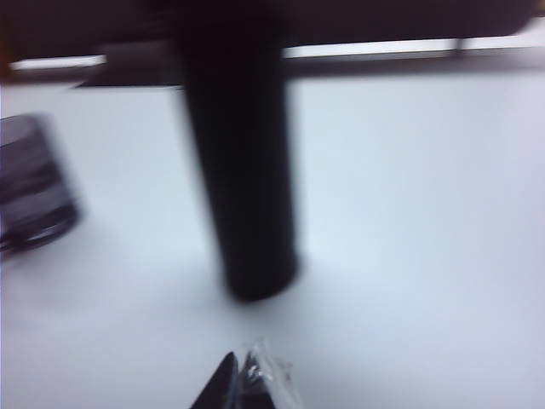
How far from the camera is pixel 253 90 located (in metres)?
0.189

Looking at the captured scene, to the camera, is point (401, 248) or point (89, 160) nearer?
point (401, 248)

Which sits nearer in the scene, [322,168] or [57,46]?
[322,168]

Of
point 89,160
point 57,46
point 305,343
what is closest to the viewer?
point 305,343

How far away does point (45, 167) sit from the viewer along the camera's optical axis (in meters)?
0.334

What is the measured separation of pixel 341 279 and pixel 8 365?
0.229 meters

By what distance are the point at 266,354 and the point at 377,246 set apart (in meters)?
0.120

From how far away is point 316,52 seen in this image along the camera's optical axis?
72.6 centimetres

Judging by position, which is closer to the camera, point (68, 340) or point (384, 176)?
point (68, 340)

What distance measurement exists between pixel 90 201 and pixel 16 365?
0.188 meters

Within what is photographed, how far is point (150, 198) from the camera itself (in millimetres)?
395

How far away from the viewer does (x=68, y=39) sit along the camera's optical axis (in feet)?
2.805

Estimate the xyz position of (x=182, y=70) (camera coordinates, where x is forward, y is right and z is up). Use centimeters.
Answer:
(18.8, -4.6, 6.4)

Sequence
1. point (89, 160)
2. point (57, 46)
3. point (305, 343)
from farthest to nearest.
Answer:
point (57, 46), point (89, 160), point (305, 343)

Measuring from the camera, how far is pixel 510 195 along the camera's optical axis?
1.072 ft

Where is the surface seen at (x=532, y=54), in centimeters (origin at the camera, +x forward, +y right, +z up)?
(58.5, 38.5, 22.5)

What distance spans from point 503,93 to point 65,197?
511 mm

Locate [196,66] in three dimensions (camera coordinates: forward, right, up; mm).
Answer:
(183, -38, 64)

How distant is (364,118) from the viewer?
1.572ft

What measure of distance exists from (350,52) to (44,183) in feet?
1.828

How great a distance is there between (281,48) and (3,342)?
0.270 metres

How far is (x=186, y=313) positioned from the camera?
0.884ft

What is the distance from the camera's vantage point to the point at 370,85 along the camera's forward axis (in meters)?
0.563
